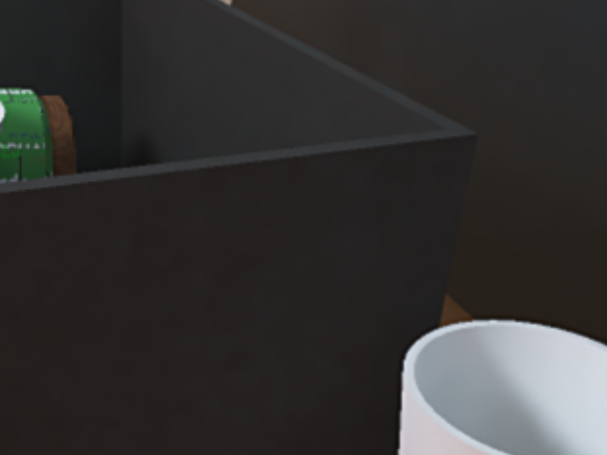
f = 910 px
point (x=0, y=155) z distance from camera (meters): 0.50
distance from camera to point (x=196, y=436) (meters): 0.33
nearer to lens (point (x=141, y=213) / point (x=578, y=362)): point (x=141, y=213)
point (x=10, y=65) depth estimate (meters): 0.61
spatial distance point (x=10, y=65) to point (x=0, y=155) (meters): 0.13
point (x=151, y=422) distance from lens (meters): 0.32
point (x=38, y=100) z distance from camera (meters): 0.53
